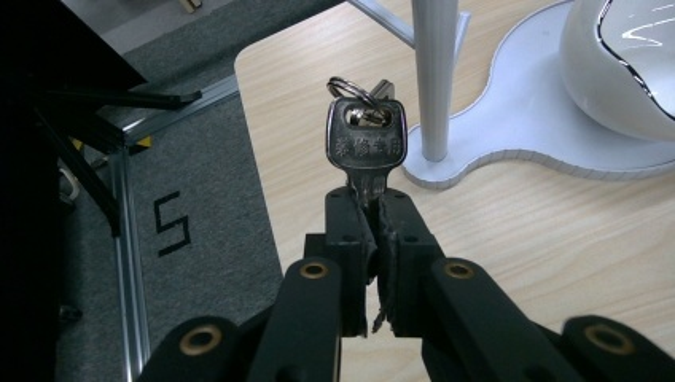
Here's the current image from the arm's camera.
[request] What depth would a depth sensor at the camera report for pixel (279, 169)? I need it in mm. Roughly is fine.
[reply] 335 millimetres.
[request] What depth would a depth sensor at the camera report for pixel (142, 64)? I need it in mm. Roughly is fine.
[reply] 1446 millimetres.
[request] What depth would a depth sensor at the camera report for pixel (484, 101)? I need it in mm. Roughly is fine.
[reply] 295 millimetres.
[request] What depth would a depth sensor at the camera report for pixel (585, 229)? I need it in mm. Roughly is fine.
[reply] 254 millimetres.
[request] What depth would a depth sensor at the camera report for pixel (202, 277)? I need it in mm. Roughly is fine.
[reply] 1020 millimetres.
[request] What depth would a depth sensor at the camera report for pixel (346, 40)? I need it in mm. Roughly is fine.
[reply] 372 millimetres.
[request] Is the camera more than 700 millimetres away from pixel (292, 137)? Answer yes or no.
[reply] No.
